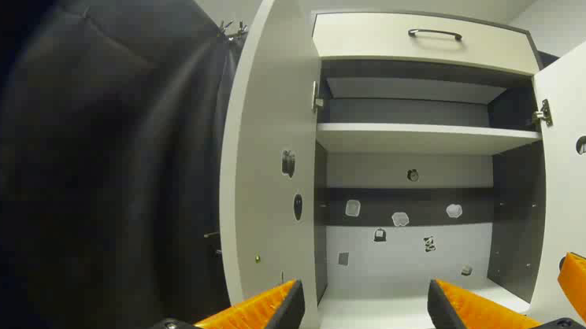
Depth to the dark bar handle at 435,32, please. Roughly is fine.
0.38 m
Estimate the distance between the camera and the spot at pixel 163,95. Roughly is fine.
0.61 m
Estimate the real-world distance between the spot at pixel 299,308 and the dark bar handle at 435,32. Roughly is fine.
0.55 m
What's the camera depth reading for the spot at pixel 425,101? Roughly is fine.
0.63 m
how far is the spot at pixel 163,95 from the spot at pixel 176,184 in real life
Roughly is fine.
0.28 m
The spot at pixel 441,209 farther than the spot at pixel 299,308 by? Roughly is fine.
0.46 m
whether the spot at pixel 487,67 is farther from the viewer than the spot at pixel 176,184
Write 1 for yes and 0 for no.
0
